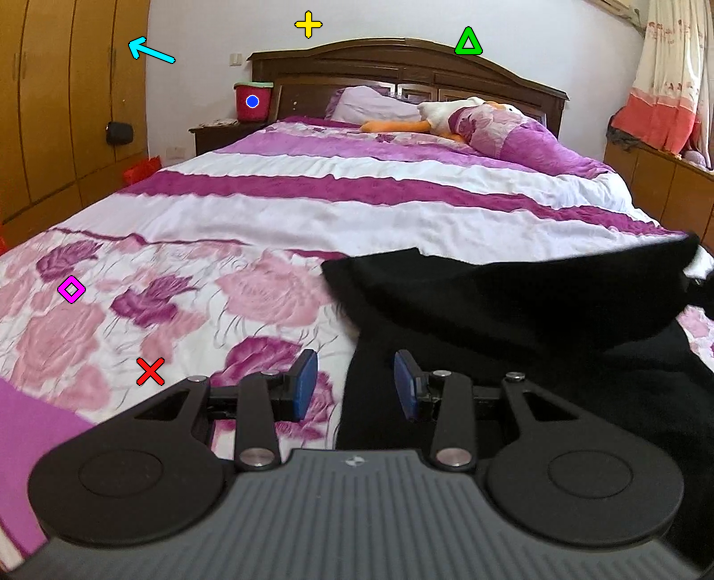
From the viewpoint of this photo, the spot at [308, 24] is six feet away.
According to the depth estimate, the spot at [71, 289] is one foot from the camera.
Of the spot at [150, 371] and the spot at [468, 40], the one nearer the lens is the spot at [150, 371].
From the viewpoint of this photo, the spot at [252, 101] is six feet away.
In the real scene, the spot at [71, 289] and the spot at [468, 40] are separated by eight feet, point to point.
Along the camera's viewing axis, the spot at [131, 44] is five feet out.
